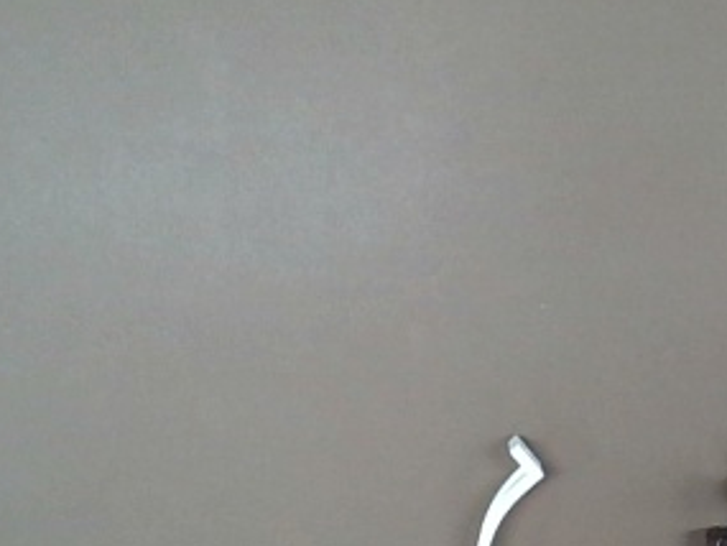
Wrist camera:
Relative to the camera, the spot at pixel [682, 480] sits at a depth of 58.5 centimetres.
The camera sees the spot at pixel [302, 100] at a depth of 62.8 centimetres.
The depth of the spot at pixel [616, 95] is 58.9 centimetres.
